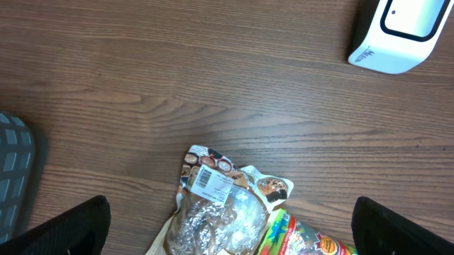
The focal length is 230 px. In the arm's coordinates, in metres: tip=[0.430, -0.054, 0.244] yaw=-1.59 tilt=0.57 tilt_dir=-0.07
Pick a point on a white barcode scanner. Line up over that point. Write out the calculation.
White barcode scanner: at (401, 32)
Spot straight below the gripper: (221, 170)
Gap right in the picture: about 0.231 m
Gap up in the picture: about 0.182 m
Picture right, in the arm's axes = (cos(yaw), sin(yaw)) = (cos(-1.59), sin(-1.59)) = (-0.019, -1.000)
Picture up, in the arm's axes = (-sin(yaw), cos(yaw)) = (1.000, -0.019)
Move = gap right * picture right + gap up * picture up = 0.231 * (-0.019, -1.000) + 0.182 * (1.000, -0.019) = (0.178, -0.234) m
Goal = tip + move = (0.430, -0.054) + (0.178, -0.234) = (0.608, -0.288) m
Length of the move = sqrt(0.178^2 + (-0.234)^2) = 0.294 m
Lined up to begin with (within 0.02 m)? 0.294 >= 0.02, so no
